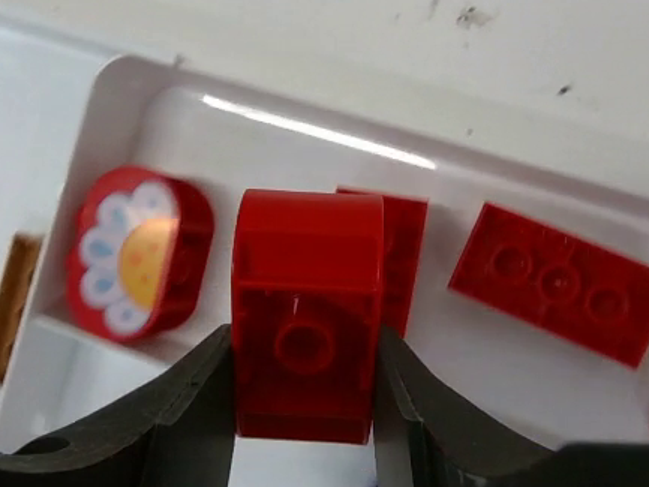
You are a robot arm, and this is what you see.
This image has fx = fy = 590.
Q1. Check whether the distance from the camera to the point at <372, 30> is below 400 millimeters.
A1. yes

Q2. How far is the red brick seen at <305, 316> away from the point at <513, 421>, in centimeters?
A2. About 11.9 centimeters apart.

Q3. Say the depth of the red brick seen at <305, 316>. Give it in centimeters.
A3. Close to 12.6 centimeters.

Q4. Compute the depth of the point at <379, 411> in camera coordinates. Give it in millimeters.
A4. Somewhere near 112 millimeters.

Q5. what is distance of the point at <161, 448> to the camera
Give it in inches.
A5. Around 3.0 inches.

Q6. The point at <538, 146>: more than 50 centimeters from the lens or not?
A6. no

